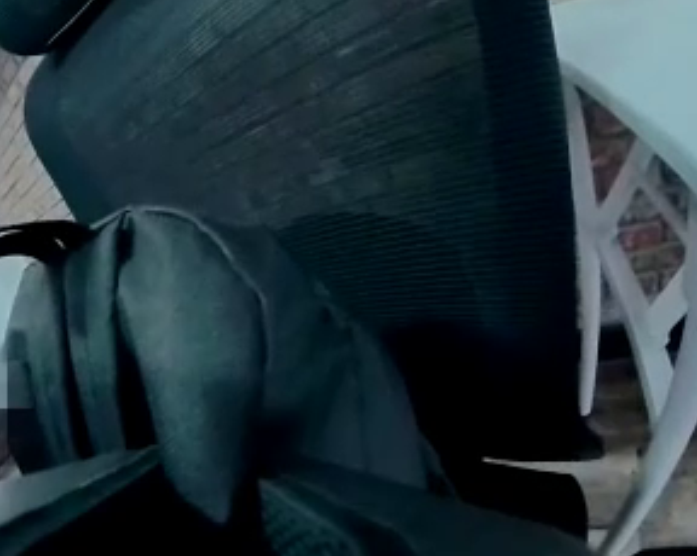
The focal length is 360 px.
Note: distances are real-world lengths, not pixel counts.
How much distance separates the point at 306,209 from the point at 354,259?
50 mm

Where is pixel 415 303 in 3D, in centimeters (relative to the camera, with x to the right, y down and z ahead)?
(4.7, 1.8, 27.0)

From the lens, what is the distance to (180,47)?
23.0 centimetres

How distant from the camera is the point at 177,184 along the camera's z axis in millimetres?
288

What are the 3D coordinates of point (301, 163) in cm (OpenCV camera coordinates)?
(-3.0, -8.0, 24.9)

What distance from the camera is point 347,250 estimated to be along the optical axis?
10.54 inches

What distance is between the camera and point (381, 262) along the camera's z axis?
10.39 inches

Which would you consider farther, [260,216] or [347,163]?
[260,216]

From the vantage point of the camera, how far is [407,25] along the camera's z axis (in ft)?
0.62

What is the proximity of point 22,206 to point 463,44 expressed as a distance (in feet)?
5.35

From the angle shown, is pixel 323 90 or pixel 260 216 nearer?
pixel 323 90

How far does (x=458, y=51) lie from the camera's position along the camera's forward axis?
0.19 metres

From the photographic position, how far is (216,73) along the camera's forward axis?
0.23m

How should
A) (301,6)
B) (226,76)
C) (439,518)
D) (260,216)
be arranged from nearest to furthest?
(439,518)
(301,6)
(226,76)
(260,216)

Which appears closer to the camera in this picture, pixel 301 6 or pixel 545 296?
pixel 301 6

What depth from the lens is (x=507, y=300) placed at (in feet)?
0.81

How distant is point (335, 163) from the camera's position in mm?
241

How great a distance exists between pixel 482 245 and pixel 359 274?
0.09 m

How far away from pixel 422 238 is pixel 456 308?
54mm

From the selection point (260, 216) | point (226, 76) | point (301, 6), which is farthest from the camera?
point (260, 216)

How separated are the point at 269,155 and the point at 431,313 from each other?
159 millimetres

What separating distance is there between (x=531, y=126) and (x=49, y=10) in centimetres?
41.4

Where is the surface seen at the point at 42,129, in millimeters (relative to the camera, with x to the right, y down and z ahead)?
(-342, -179, 302)
